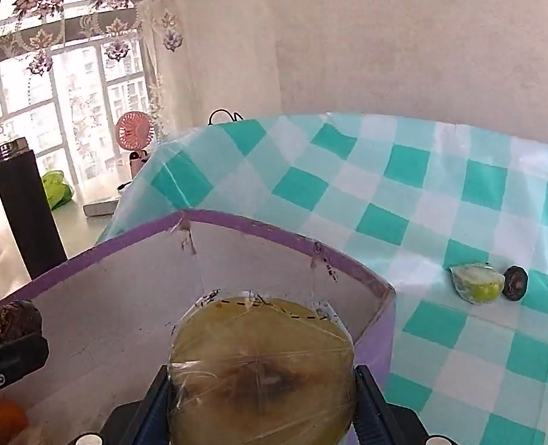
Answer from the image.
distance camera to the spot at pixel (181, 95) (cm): 109.4
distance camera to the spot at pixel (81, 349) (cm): 31.7
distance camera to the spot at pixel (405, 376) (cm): 28.5
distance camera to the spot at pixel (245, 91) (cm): 90.6
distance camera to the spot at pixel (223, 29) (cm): 87.4
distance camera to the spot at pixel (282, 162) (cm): 48.1
